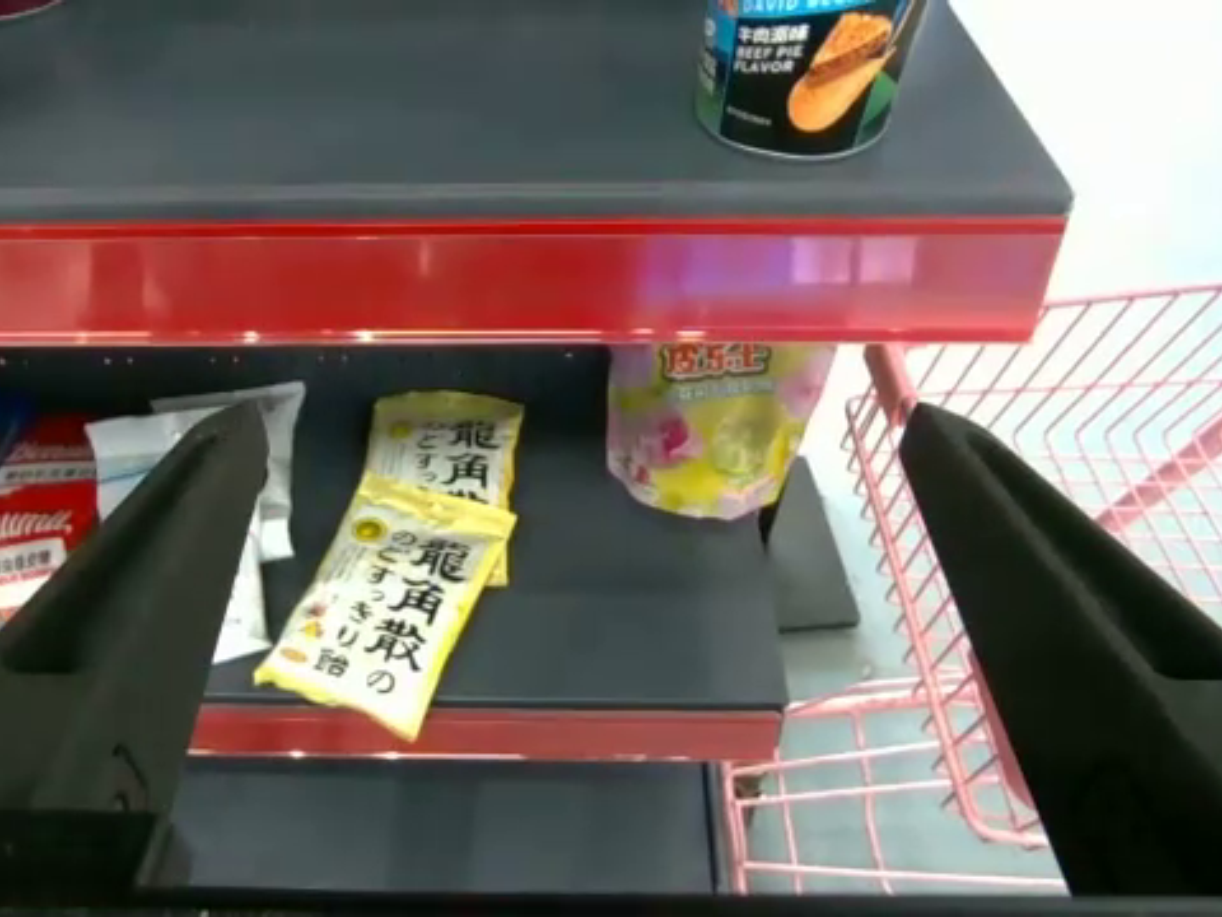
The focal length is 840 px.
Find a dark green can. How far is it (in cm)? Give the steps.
Location: (800, 62)
Edges: (698, 80), (899, 80)
Size in pixels = 899 - 698 = 201 px
True size ≈ 6.0 cm
Distance from the camera = focal length × true size / size in pixels = 840 × 6.0 / 201 = 25.1 cm
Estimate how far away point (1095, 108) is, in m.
1.897
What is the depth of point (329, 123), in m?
0.291
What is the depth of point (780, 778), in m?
0.941
